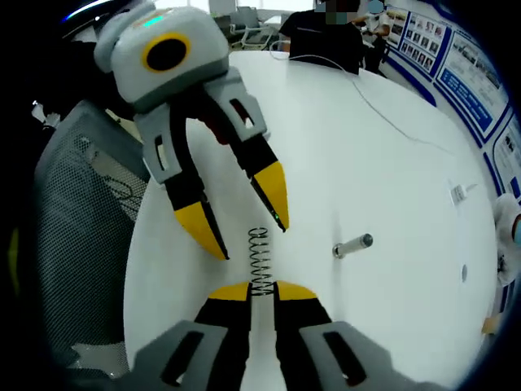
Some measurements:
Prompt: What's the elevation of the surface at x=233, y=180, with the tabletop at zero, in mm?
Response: 0 millimeters

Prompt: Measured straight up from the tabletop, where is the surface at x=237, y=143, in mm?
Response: 93 millimeters

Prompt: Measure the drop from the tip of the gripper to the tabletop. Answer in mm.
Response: 37 millimeters

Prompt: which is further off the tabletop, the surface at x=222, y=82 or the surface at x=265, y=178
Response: the surface at x=222, y=82

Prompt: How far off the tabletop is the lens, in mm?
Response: 177 millimeters

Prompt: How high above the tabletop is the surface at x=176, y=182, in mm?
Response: 87 millimeters

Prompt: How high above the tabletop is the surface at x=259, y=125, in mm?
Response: 98 millimeters

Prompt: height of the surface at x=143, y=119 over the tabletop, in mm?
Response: 116 millimeters

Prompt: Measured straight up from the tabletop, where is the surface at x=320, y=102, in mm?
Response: 0 millimeters

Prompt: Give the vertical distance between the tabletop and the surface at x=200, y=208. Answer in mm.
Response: 77 millimeters

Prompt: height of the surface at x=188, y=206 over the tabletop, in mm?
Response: 79 millimeters

